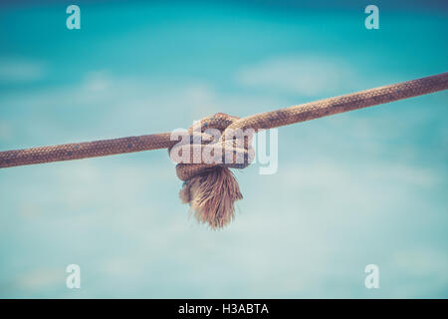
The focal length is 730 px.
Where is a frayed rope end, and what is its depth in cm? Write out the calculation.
Location: (212, 196)
Endpoints: (208, 169), (217, 228)
Span in the image = sqrt((217 - 208)**2 + (228 - 169)**2) = 60 px
Actual span ~ 4.1 cm
Depth = focal length * actual span / span in the image = 730 * 4.1 / 60 = 49.9 cm
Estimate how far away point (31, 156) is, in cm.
48.8
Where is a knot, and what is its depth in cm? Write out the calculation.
Location: (212, 166)
Endpoints: (206, 222), (218, 113)
Span in the image = sqrt((218 - 206)**2 + (222 - 113)**2) = 110 px
Actual span ~ 7.5 cm
Depth = focal length * actual span / span in the image = 730 * 7.5 / 110 = 49.8 cm
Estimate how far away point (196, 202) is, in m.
0.496
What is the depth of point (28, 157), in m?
0.488
